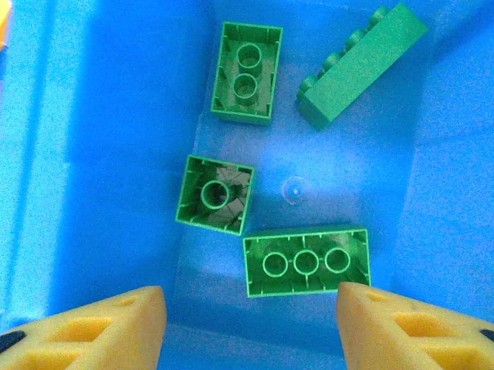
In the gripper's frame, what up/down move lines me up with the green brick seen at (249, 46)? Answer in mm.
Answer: up 71
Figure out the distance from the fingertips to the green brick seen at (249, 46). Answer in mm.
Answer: 120
